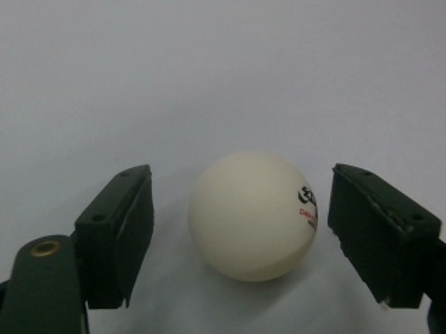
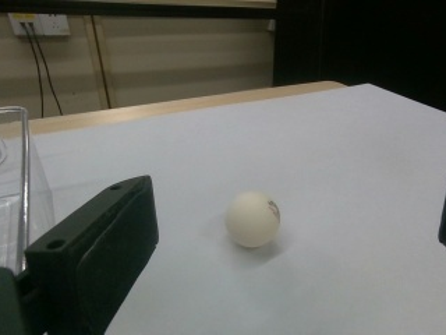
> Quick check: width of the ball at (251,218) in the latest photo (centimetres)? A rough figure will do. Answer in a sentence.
The breadth of the ball at (251,218) in the latest photo is about 4 centimeters.
